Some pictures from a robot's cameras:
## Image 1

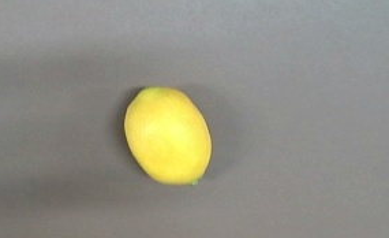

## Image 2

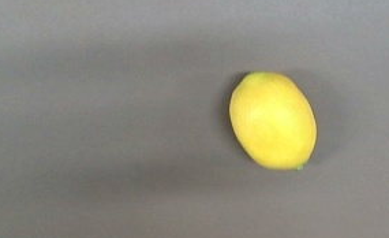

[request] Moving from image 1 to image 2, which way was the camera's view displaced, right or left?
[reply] Left
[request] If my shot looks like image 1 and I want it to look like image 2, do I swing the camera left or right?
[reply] Left
